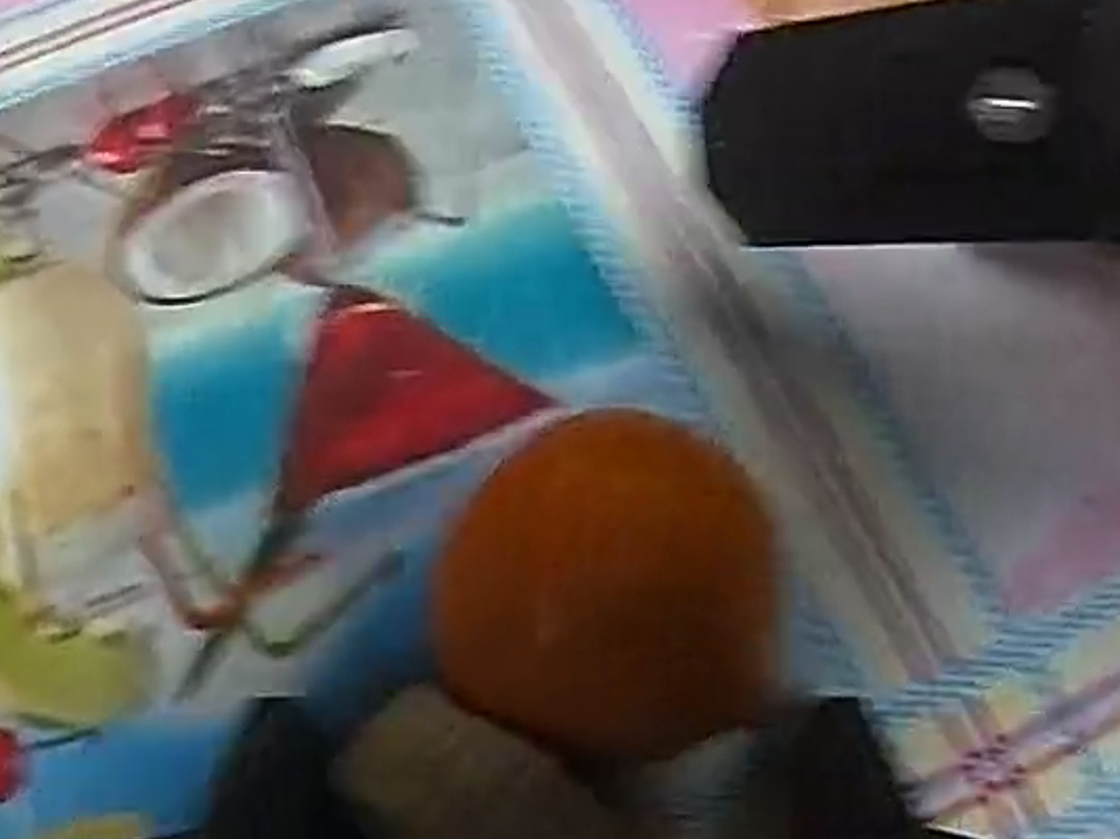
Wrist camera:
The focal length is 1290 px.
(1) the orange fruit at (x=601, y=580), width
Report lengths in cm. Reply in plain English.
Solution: The true width of the orange fruit at (x=601, y=580) is 3 cm.
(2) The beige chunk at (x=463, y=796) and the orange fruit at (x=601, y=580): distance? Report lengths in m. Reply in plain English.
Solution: A straight line from the beige chunk at (x=463, y=796) to the orange fruit at (x=601, y=580) would be 0.02 m long.
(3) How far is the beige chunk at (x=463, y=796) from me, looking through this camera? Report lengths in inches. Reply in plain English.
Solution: The beige chunk at (x=463, y=796) sits 4 in from the camera.
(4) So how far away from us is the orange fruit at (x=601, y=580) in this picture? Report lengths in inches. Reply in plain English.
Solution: From the viewpoint of this photo, the orange fruit at (x=601, y=580) is 4 in away.
